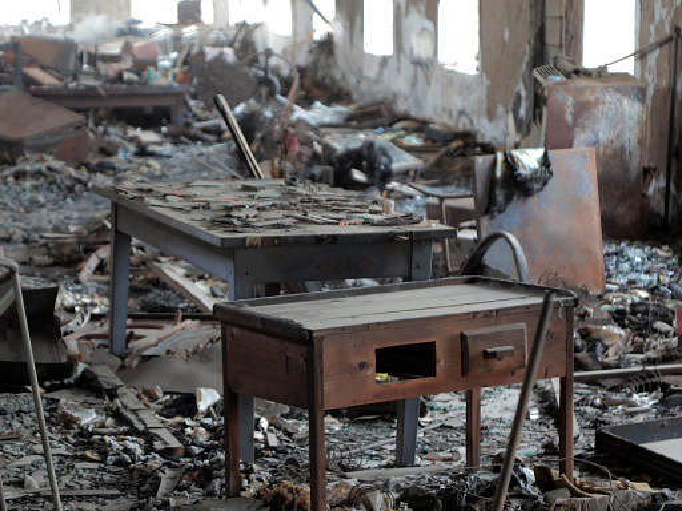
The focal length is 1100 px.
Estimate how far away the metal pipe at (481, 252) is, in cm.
444.1
